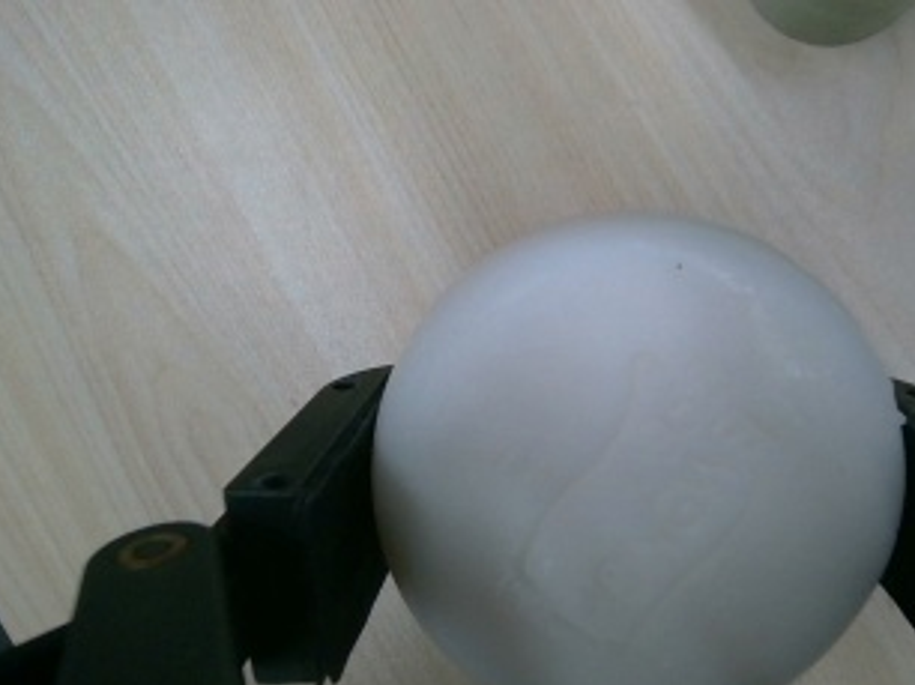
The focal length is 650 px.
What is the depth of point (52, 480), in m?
0.160
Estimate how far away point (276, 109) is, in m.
0.151
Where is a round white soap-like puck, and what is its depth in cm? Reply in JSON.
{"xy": [638, 477], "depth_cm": 6.8}
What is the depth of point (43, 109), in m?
0.153
